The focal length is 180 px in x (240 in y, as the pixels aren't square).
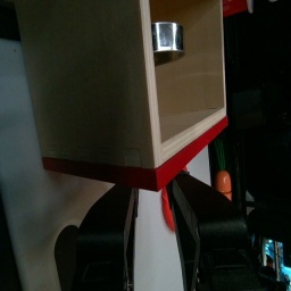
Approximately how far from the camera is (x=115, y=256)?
0.070m

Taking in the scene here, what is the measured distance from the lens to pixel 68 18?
8.8 centimetres

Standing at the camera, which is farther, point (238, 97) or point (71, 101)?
point (238, 97)

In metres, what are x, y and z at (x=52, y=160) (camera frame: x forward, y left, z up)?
(0.118, 0.063, -0.006)

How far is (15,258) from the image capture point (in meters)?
0.114

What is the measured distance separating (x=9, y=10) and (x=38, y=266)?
5.11 inches

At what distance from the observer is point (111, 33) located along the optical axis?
0.075 m

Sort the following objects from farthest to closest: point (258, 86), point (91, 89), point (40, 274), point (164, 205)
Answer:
point (258, 86), point (164, 205), point (40, 274), point (91, 89)

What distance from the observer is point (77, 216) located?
147 millimetres

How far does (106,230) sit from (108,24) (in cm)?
6.5

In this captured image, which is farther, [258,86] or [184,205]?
[258,86]

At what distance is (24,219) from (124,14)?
0.379ft

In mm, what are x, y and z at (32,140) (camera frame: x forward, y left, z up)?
(122, 79, 4)

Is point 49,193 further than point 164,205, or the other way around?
point 164,205

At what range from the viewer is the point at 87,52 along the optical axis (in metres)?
0.085

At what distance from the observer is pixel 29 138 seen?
0.120 m

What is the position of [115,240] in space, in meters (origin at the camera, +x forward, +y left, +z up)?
(0.071, 0.012, -0.028)

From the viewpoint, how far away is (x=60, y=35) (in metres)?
0.094

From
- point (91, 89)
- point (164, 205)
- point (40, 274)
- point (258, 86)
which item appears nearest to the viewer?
point (91, 89)

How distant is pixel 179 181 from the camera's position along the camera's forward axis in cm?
10.9

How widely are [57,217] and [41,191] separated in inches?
0.78

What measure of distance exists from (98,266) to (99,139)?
4.4 centimetres

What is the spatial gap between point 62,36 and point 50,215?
0.307 ft
